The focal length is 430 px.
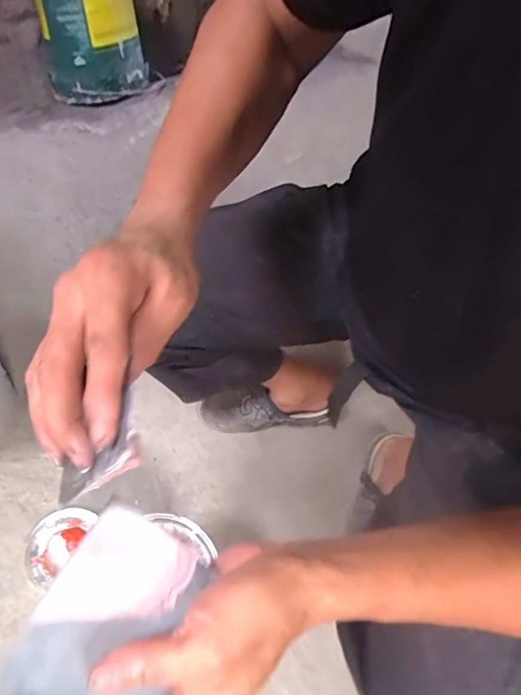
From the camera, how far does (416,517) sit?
472mm

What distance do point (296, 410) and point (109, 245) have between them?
64.4 cm

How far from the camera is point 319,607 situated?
22.2 centimetres

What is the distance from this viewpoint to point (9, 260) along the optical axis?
100.0cm

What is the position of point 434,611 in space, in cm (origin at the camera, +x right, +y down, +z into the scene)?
(9.9, 15.7, 24.9)

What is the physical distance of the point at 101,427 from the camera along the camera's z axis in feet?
0.605

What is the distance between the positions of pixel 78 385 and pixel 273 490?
2.115ft

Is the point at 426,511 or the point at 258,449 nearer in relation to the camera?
the point at 426,511

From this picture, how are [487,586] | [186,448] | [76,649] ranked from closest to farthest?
[76,649], [487,586], [186,448]

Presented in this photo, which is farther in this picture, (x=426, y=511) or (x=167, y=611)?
(x=426, y=511)

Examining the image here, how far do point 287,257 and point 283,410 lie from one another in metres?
0.363

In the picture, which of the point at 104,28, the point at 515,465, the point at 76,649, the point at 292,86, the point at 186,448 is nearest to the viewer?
the point at 76,649

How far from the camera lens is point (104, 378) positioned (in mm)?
190

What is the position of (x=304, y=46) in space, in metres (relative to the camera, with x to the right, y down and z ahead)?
(0.024, -0.220, 0.395)

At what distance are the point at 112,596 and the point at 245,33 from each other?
1.268 ft

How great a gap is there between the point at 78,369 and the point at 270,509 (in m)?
0.635

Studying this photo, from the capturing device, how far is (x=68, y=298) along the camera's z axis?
0.729 ft

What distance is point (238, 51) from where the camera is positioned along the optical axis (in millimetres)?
353

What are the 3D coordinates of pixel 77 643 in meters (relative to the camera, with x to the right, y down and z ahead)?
(-0.100, 0.163, 0.198)

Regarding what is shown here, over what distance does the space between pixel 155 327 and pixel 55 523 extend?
0.629 metres

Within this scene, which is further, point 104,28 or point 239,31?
point 104,28

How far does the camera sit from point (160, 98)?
1.412m

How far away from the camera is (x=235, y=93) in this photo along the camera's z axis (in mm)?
354
